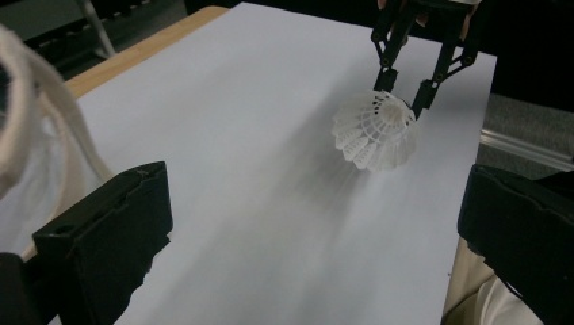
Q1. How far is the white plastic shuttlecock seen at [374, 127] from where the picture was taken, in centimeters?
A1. 24.0 centimeters

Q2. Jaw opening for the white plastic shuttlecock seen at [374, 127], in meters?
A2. 0.063 meters

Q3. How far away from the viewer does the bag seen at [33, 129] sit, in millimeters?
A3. 105 millimeters

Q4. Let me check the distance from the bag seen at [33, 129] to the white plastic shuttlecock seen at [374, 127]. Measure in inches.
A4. 8.3 inches

